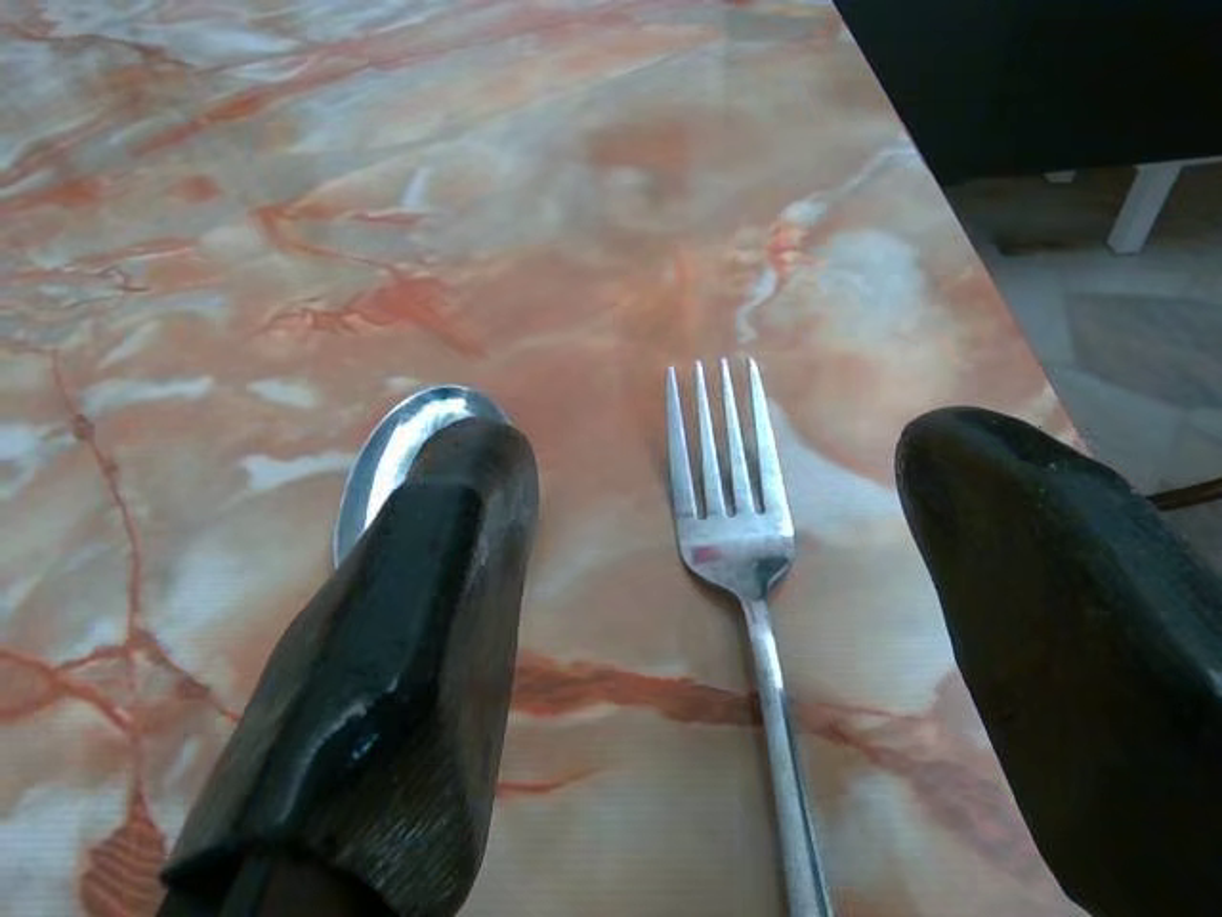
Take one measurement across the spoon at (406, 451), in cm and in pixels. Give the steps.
Actual size ≈ 3.8 cm
Edge pixels: (340, 508), (477, 392)
Size in the image = √((477 − 340)² + (508 − 392)²) = 180 px
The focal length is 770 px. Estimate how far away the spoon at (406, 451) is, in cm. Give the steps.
Depth = focal length × actual size ÷ size in the image = 770 × 3.8 ÷ 180 = 16.3 cm
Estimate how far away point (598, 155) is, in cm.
27.9
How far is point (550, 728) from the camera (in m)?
0.137
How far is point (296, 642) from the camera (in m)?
0.062
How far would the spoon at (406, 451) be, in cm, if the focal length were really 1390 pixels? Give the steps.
Depth = focal length × actual size ÷ size in the image = 1390 × 3.8 ÷ 180 = 29.3 cm
